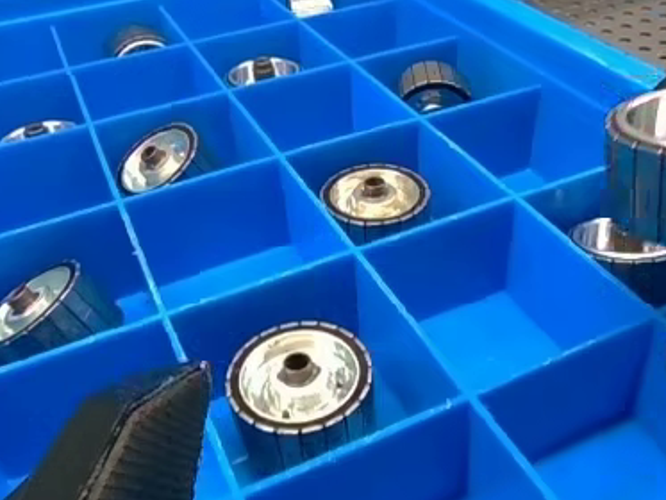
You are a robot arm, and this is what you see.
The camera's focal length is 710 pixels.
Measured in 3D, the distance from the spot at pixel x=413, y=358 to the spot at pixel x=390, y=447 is 29 mm.
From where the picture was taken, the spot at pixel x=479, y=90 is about 290 mm away.
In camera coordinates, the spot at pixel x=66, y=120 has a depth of 293 mm.
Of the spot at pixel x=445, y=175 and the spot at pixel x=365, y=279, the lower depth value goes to the spot at pixel x=365, y=279.
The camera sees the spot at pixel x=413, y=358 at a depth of 166 mm.
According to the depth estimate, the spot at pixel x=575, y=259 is 179 mm from the camera.
